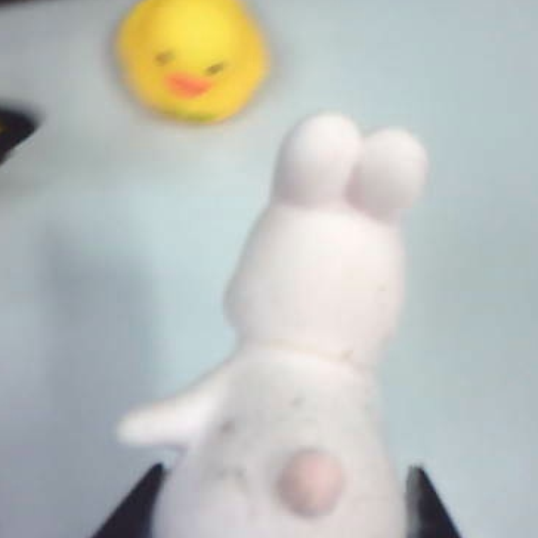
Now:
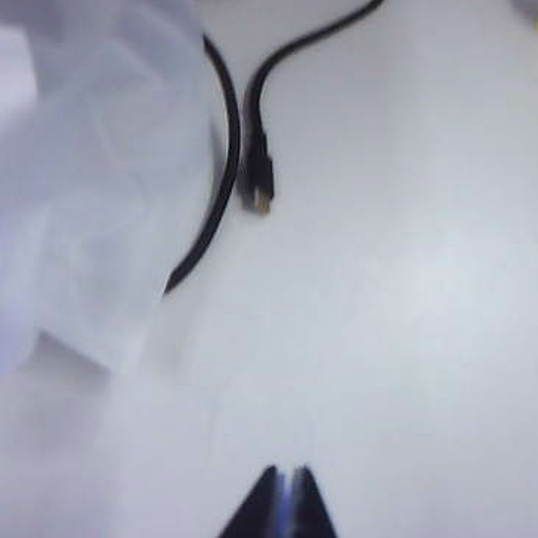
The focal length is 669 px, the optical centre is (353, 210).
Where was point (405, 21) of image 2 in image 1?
out of view
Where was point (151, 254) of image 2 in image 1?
out of view
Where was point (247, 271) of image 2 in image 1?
out of view
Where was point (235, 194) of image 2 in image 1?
out of view
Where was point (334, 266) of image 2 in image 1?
out of view
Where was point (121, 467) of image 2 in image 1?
out of view
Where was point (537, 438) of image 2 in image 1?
out of view
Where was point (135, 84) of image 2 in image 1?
out of view
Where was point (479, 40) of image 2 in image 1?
out of view
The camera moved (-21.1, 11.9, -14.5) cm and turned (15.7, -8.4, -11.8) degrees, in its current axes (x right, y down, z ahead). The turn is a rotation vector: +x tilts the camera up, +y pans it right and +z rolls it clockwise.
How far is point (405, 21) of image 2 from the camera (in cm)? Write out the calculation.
In image 1: out of view, so can't triangulate
Depth by eye ≈ 31.4 cm
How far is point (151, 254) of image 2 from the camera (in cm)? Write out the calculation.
In image 1: out of view, so can't triangulate
Depth by eye ≈ 21.0 cm
